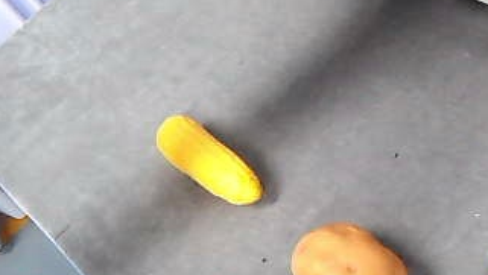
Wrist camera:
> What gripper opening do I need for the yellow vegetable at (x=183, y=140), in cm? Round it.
4
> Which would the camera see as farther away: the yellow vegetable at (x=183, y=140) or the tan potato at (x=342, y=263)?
yellow vegetable
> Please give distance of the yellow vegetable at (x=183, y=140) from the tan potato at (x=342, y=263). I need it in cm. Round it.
22
